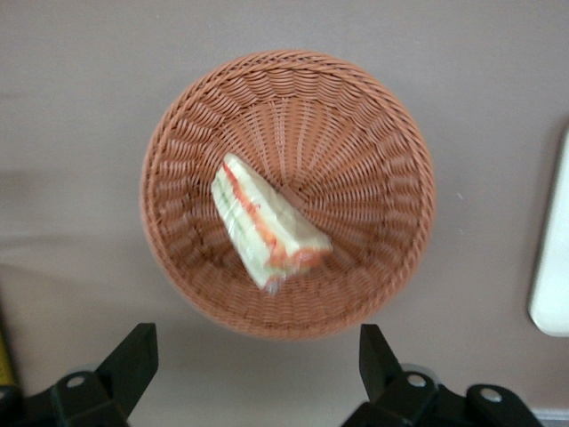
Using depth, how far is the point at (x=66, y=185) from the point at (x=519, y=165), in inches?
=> 20.4 inches
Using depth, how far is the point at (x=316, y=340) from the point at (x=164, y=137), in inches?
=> 12.0 inches
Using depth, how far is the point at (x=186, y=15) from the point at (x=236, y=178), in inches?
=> 6.9 inches
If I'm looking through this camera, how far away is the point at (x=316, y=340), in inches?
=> 17.5 inches
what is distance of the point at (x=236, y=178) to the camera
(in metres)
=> 0.338 metres
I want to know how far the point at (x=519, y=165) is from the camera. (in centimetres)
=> 38.1 centimetres
